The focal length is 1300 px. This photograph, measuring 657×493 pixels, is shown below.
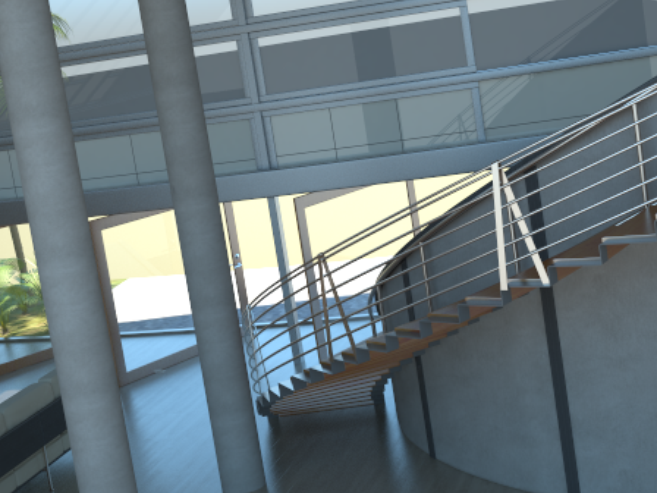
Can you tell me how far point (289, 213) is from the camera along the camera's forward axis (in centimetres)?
2726

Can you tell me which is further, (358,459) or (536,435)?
(358,459)

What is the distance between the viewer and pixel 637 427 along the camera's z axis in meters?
9.27

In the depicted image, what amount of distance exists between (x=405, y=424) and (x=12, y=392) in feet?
19.8

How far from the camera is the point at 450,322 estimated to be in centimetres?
850

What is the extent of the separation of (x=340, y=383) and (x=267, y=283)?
28.9 ft

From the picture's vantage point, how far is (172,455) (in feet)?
40.7

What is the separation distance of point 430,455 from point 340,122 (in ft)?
14.8

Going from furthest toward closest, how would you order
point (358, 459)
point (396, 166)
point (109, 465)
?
point (396, 166), point (358, 459), point (109, 465)

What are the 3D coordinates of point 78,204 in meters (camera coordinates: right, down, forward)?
(-1.63, -0.27, 8.51)

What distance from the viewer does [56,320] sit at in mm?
8571

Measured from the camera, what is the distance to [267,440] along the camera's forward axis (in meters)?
12.4

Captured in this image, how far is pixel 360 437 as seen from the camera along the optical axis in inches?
474

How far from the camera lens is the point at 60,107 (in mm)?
8403

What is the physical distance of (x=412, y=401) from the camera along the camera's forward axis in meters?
11.4

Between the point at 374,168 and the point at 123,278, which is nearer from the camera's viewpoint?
the point at 374,168

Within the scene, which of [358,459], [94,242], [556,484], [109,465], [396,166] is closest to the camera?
[109,465]

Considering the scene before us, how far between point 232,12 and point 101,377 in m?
6.73

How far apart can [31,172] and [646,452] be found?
15.4 ft

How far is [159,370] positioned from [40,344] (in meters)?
2.30

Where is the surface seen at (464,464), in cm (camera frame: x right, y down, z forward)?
(111, 178, 1072)

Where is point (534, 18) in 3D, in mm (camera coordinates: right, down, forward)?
(2195, -2429, 13717)

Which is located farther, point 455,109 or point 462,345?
point 455,109
